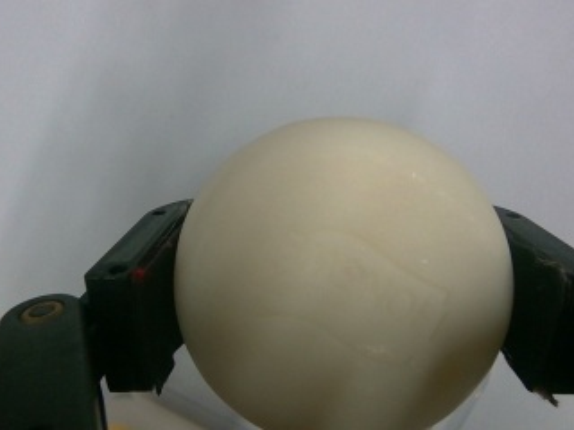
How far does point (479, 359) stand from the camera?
7.3 cm

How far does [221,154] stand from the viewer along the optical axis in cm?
16.8

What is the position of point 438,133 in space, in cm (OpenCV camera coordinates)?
(6.3, -3.4, 16.1)

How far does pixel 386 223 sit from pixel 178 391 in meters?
0.15

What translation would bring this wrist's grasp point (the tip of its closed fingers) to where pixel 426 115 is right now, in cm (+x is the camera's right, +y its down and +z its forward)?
(4.6, -4.9, 4.8)

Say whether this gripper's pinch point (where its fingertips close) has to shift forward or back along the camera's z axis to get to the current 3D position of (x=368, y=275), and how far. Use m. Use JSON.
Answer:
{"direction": "back", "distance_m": 0.046}

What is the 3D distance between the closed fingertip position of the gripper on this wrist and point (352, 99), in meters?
0.08

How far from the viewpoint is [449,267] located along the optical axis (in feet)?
0.22

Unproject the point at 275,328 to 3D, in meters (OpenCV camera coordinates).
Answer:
(-0.002, 0.021, 0.071)

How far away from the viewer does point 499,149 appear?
161mm

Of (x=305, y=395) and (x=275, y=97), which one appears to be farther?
(x=275, y=97)

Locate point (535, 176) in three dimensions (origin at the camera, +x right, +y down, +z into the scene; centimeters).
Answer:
(10.5, -1.6, 16.1)

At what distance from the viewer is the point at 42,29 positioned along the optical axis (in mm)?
168

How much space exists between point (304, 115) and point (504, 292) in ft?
0.37

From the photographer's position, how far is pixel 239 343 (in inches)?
2.86

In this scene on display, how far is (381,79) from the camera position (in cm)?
16.1

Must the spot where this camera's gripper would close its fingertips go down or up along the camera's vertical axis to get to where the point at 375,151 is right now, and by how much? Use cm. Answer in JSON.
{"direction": "up", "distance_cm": 1.9}

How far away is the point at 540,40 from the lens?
15.6cm

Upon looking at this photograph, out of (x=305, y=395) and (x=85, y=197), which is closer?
(x=305, y=395)

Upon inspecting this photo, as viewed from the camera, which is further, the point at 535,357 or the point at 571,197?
the point at 571,197

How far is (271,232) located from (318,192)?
0.035 ft

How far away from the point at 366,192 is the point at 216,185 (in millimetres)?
29

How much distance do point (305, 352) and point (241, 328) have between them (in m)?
0.01

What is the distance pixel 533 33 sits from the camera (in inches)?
6.12
